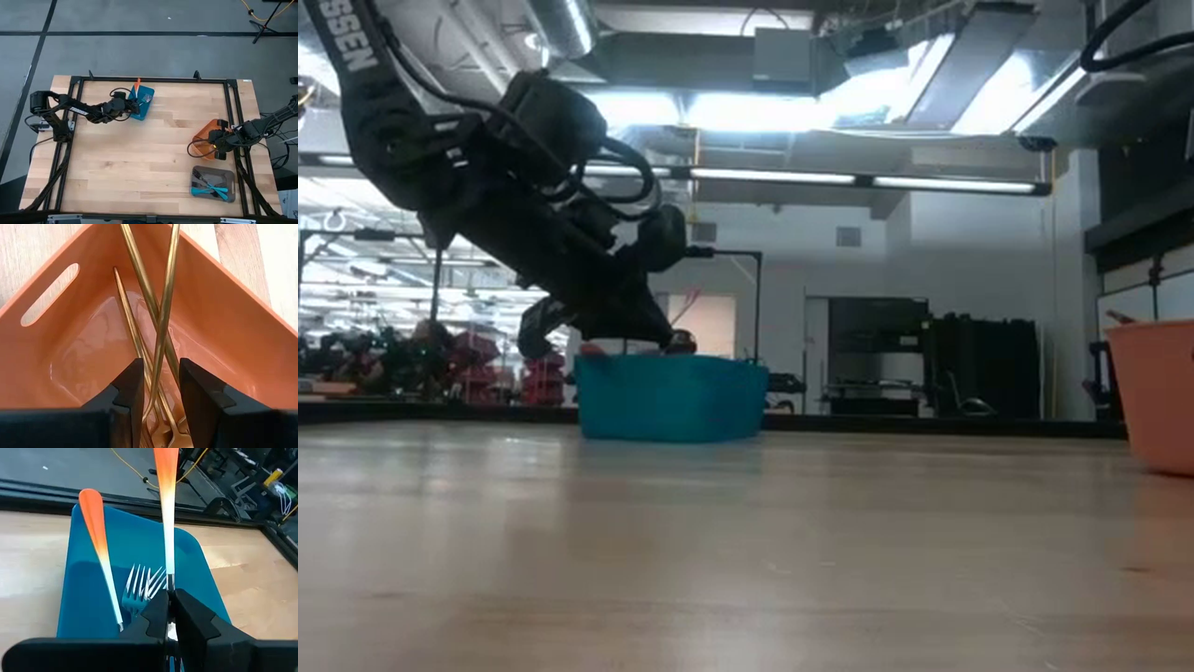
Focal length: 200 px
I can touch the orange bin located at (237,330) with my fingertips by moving 5.8 cm to the right, 0.8 cm up and 4.4 cm forward.
